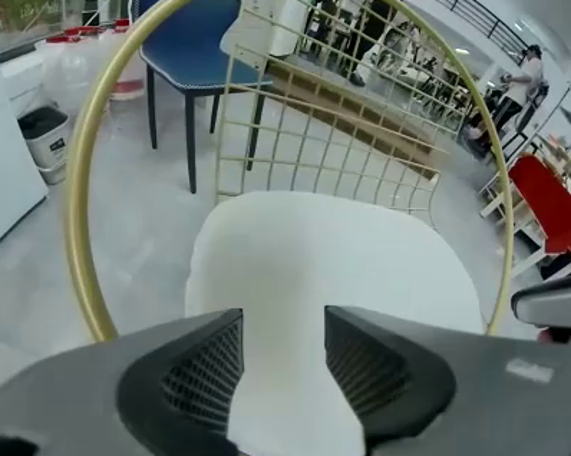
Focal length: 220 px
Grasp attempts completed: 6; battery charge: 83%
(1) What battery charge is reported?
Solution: The reported battery charge is 83%.
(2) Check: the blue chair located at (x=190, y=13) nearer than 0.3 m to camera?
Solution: Nope.
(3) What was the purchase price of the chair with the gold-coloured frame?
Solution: The price of the chair cannot be determined from the photograph.
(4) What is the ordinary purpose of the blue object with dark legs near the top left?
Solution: Sitting on.
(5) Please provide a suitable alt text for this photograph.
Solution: A gripper's two ribbed fingers are positioned over a chair with a gold-coloured wire frame and a white seat in a large indoor space.
